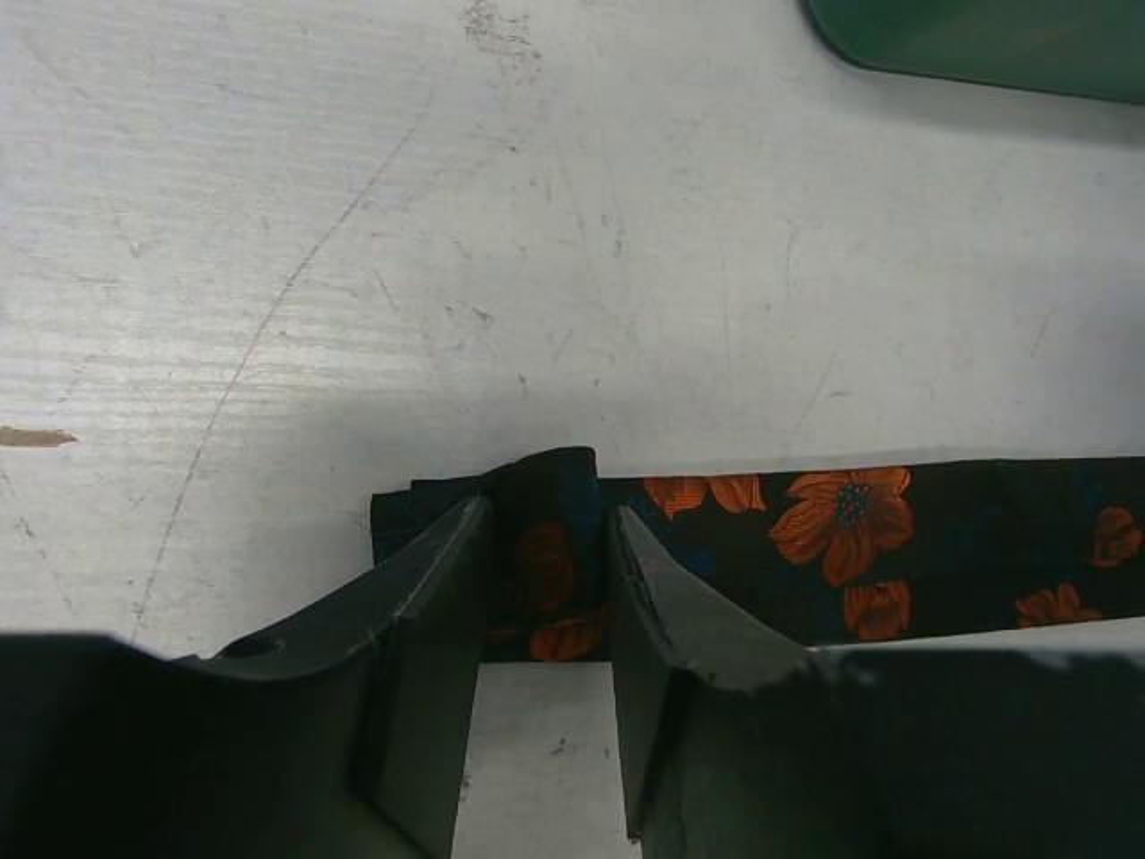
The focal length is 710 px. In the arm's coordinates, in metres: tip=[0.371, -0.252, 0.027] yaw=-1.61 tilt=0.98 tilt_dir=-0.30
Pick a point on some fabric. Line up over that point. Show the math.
Fabric: at (1004, 544)
Where the gripper would land: (545, 518)
Gap right in the picture ≈ 0.138 m
Gap up in the picture ≈ -0.010 m
Picture right, in the arm's axes = (cos(yaw), sin(yaw)) = (cos(-1.61), sin(-1.61)) = (-0.039, -0.999)
Picture up, in the arm's axes = (-sin(yaw), cos(yaw)) = (0.999, -0.039)
Move = gap right × picture right + gap up × picture up = 0.138 × (-0.039, -0.999) + (-0.010) × (0.999, -0.039) = (-0.015, -0.137) m
New position = tip + move = (0.371, -0.252) + (-0.015, -0.137) = (0.356, -0.389) m
Length of the move = √((-0.015)² + (-0.137)²) = 0.138 m
Lined up before moving (within 0.02 m)? 0.138 ≥ 0.02, so no
